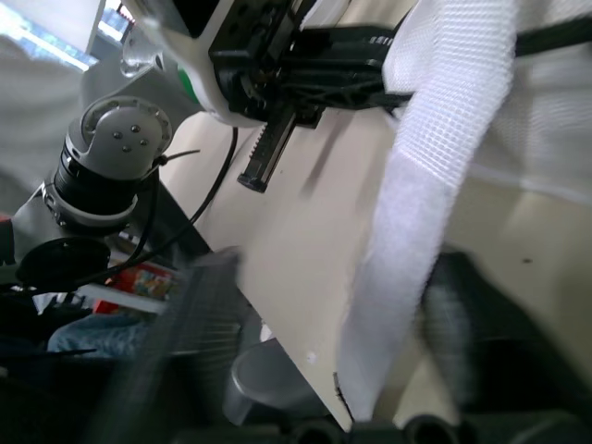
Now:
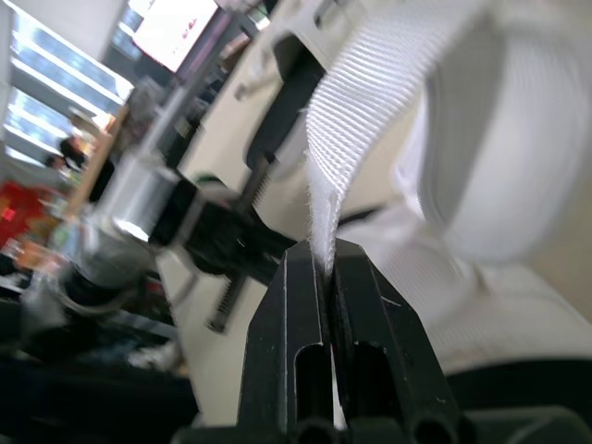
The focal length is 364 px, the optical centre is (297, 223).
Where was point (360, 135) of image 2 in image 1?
moved
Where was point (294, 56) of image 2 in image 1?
out of view
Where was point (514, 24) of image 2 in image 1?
out of view
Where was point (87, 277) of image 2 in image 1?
[91, 167]
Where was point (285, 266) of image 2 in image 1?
on the gripper
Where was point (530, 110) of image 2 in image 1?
out of view
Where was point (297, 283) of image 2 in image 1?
on the gripper
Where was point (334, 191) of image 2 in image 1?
moved
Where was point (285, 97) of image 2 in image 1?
out of view
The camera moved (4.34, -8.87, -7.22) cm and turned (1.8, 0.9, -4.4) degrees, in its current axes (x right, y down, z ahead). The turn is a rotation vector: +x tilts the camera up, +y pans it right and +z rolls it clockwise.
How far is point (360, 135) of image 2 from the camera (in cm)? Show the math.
In image 1: it moved, so can't triangulate
Estimated depth ≈ 7.8 cm
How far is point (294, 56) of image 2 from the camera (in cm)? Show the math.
In image 1: out of view, so can't triangulate
Estimated depth ≈ 39.1 cm
